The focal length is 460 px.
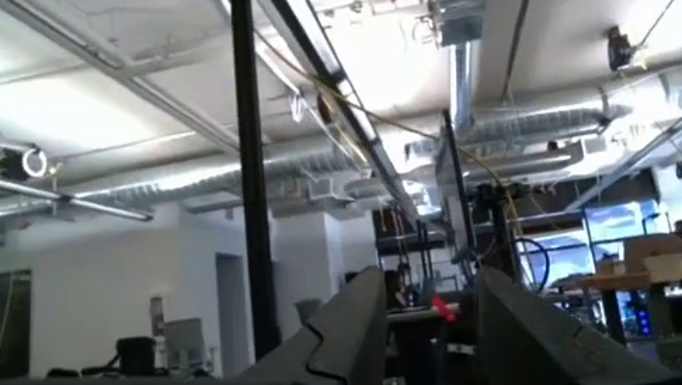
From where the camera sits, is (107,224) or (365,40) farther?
(107,224)

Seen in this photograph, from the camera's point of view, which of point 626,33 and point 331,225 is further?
point 331,225

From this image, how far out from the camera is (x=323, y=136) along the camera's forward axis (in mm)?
4829

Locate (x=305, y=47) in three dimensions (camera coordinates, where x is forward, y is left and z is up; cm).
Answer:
(273.9, 20.2, 84.8)

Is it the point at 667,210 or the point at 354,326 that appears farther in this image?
the point at 667,210

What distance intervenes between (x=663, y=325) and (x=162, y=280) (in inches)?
200.99

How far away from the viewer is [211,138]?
451.3 cm

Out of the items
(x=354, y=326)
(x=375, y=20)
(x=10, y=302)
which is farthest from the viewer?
(x=10, y=302)

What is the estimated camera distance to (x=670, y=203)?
4.91m

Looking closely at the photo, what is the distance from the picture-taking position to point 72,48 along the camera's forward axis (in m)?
3.06

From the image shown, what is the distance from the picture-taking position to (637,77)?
13.821ft

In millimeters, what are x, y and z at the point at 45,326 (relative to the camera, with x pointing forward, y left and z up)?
(5548, 3421, -1565)

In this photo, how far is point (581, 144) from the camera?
16.289 feet

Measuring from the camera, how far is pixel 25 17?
9.028ft

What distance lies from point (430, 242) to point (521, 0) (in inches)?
119.30

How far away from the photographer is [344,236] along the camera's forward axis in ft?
18.80

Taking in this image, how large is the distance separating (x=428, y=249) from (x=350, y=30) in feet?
9.64

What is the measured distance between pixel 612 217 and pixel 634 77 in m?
1.75

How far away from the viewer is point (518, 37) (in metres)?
3.59

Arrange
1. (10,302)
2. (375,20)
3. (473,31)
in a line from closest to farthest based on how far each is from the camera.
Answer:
(473,31) → (375,20) → (10,302)

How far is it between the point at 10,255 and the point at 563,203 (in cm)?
679.2

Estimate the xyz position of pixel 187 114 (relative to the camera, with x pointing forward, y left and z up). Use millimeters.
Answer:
(4092, 1310, 666)

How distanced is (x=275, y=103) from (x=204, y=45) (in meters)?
1.10
